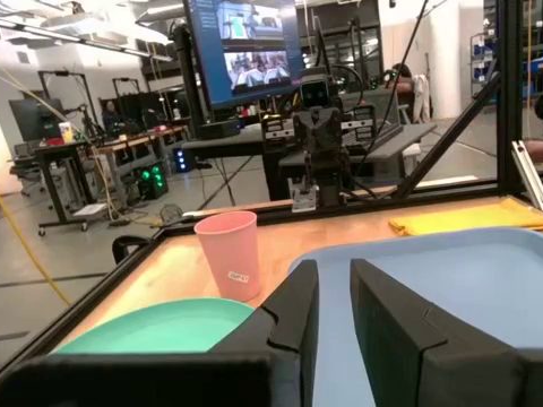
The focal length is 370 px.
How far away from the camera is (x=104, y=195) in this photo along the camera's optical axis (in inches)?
195.08

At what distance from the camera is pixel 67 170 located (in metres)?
4.665

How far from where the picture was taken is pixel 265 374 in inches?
1.41

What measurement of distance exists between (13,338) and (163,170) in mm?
3361

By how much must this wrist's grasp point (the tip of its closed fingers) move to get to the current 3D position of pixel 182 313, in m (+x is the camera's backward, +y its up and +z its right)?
(-0.349, -0.116, -0.126)

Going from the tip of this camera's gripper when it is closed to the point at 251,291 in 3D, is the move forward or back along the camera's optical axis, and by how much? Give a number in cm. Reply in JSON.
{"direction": "forward", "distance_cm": 39.4}

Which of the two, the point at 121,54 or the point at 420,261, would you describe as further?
the point at 121,54

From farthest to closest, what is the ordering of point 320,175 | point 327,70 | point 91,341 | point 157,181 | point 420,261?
point 157,181, point 320,175, point 327,70, point 420,261, point 91,341

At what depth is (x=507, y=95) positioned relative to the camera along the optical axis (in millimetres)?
664

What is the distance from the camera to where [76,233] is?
171.91 inches

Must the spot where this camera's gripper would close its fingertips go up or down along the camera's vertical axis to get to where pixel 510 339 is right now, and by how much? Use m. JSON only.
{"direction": "down", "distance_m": 0.109}

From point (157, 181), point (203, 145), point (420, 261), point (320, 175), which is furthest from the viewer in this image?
point (157, 181)

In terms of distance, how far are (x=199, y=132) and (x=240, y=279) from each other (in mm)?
945

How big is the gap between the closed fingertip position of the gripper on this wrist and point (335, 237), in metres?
0.556

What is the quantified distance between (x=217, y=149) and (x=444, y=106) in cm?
450.0

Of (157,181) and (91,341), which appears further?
(157,181)

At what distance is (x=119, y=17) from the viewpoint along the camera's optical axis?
16.626 feet

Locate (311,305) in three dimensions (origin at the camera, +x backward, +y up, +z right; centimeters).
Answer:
(-7.6, -2.2, 0.9)

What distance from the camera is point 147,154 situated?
546.7cm

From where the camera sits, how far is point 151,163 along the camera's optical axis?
16.987ft

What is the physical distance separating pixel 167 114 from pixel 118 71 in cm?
94.0

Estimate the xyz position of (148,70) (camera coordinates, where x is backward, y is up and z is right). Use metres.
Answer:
(-5.562, 1.967, -1.807)

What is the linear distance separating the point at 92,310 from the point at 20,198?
5.766 meters

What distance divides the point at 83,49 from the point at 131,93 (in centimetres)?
86.8

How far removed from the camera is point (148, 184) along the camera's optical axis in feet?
16.728

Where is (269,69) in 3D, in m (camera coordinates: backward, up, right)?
(-1.451, 0.527, -0.004)

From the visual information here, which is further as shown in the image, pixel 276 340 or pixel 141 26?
pixel 141 26
